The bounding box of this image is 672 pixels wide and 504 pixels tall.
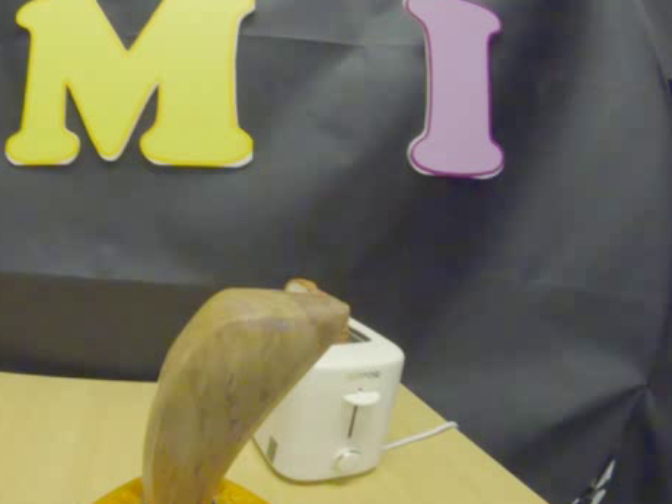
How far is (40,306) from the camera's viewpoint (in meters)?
0.564

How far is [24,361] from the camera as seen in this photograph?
57.3 cm

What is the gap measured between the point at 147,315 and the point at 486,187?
535 mm

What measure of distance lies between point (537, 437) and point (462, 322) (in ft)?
0.926

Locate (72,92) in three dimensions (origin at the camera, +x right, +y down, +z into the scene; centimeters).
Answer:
(-35.8, -27.0, 55.0)

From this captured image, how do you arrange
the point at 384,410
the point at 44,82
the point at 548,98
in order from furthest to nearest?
the point at 548,98 > the point at 44,82 > the point at 384,410

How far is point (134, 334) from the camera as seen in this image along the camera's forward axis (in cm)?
60.8

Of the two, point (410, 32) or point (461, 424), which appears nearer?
point (410, 32)

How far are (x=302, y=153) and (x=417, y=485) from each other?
0.486 meters

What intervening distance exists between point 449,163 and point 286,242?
0.266 m

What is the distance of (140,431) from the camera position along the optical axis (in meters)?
0.490

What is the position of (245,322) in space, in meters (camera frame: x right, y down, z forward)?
(-0.017, 0.016, 0.088)

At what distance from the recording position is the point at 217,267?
61.6cm

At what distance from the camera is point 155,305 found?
1.985 ft

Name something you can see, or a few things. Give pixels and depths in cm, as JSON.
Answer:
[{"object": "wooden spoon", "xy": [229, 388], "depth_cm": 8.5}, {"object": "white toaster", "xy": [338, 410], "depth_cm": 42.6}]

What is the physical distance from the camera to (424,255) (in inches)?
26.68

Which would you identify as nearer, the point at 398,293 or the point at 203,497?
the point at 203,497

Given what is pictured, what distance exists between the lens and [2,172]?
533mm
